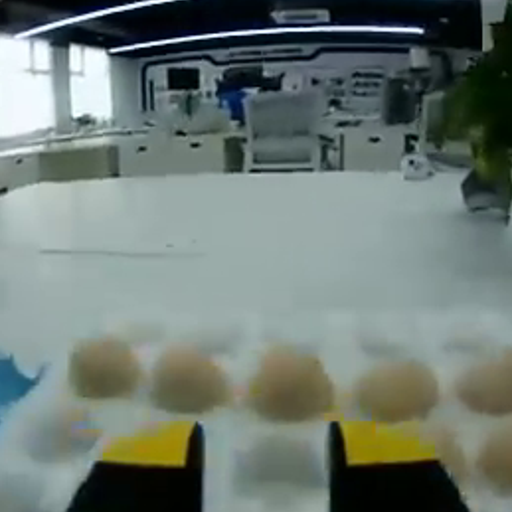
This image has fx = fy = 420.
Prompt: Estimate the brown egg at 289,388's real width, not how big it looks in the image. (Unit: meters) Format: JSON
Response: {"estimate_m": 0.041}

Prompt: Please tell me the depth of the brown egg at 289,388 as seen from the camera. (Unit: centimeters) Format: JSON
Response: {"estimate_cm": 18.9}

